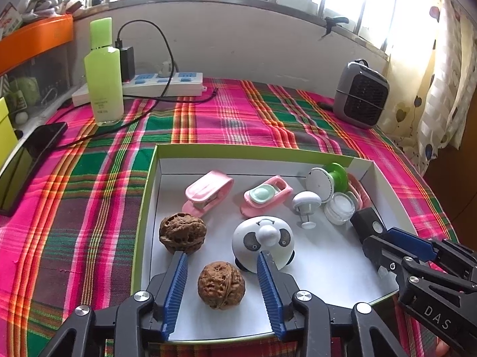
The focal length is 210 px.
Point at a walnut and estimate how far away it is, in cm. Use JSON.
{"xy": [221, 283], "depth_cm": 10.8}
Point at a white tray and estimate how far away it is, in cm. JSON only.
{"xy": [329, 270], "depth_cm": 14.4}
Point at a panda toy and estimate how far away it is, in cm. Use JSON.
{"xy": [264, 242], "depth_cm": 13.2}
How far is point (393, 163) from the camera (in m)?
0.283
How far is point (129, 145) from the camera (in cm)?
21.7
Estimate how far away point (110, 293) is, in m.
0.117
